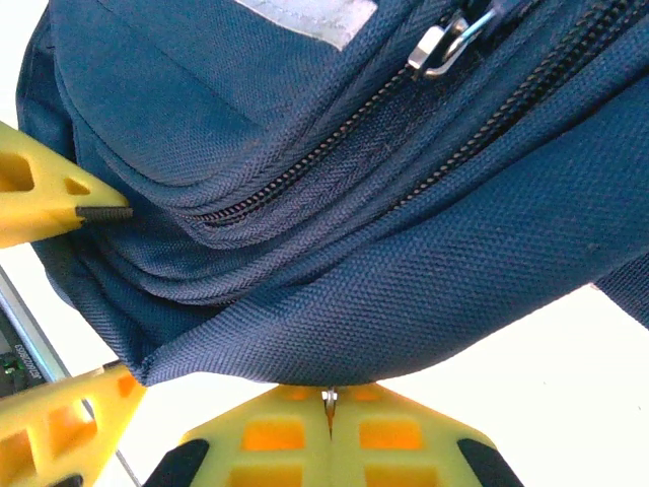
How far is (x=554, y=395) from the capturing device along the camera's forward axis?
0.485 feet

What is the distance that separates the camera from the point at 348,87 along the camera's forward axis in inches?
2.87

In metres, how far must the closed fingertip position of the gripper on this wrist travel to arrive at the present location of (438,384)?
0.093

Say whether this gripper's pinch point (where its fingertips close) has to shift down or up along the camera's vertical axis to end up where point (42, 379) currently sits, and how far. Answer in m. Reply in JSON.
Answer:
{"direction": "down", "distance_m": 0.082}

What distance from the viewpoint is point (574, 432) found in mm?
145

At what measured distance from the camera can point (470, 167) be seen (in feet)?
0.232

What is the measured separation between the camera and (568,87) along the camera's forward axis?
0.220ft

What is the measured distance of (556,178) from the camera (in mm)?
63

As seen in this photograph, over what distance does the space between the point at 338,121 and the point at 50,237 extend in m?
0.110

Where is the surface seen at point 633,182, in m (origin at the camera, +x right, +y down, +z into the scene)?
(0.049, -0.010, 0.063)

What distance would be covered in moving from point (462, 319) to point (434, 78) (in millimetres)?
44

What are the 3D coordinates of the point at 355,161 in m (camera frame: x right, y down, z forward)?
(0.006, -0.017, 0.078)

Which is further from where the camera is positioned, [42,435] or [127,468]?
[127,468]

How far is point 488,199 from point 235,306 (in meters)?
0.051

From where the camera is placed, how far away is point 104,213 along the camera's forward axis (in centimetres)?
11.1

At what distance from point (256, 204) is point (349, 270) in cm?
2.7

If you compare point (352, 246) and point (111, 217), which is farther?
point (111, 217)

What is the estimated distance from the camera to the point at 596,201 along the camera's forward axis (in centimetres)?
6.2

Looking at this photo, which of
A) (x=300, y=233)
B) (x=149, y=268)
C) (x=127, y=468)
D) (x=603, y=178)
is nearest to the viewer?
(x=603, y=178)

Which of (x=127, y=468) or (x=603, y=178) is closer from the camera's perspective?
(x=603, y=178)

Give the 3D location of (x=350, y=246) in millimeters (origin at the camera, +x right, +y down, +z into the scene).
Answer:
(5, 0, 76)

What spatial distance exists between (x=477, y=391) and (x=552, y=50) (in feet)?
0.440

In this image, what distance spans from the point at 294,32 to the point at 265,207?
3.6 cm

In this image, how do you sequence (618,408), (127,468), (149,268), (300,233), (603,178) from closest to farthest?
(603,178)
(300,233)
(149,268)
(618,408)
(127,468)

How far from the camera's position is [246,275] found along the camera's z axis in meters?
0.089

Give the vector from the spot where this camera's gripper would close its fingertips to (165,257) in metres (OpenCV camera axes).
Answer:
(-0.043, -0.032, 0.010)

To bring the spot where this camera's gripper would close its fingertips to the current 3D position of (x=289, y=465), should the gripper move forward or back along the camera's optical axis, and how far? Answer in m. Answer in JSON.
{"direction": "back", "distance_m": 0.035}
